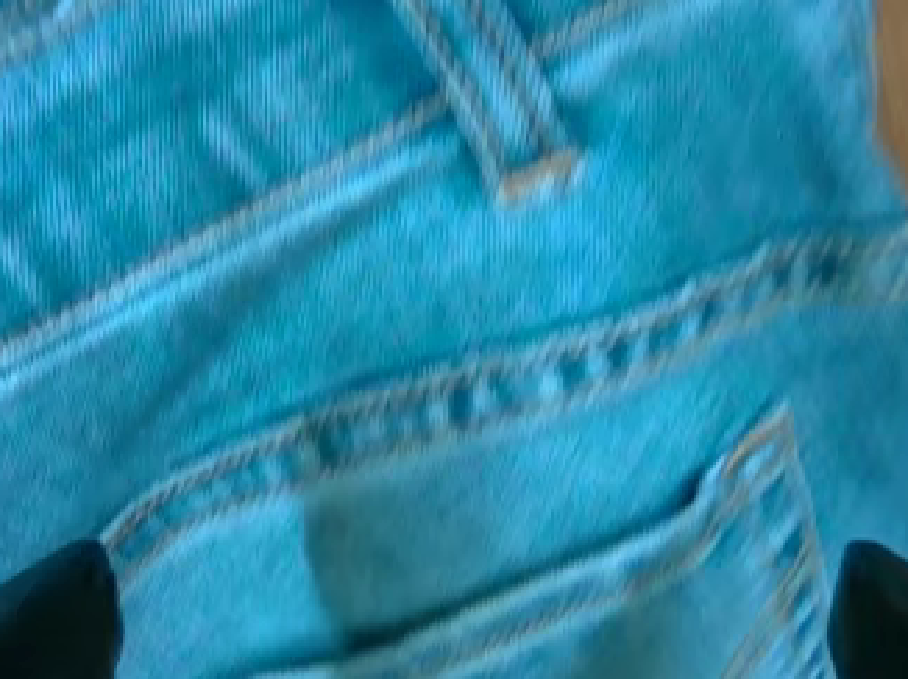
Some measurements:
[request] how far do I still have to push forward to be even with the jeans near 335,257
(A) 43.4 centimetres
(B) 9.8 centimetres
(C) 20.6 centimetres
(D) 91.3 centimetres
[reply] B
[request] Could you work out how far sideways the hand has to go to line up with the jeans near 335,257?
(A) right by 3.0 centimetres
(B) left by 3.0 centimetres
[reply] B
